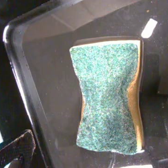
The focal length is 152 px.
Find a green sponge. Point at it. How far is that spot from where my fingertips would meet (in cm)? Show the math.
Where the fingertips would meet: at (105, 138), depth ≈ 9.5 cm
Green sponge: at (107, 94), depth ≈ 12.0 cm
Forward = object depth − fingertip depth = 12.0 − 9.5 = 2.5 cm
Right of the fingertips ≈ 0.1 cm
Down from the fingertips ≈ -2.6 cm
Distance = √(forward² + right² + down²) = √(2.5² + 0.1² + (-2.6)²) = 3.6 cm
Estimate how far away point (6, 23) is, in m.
0.15
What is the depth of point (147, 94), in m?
0.14
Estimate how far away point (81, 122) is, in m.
0.13
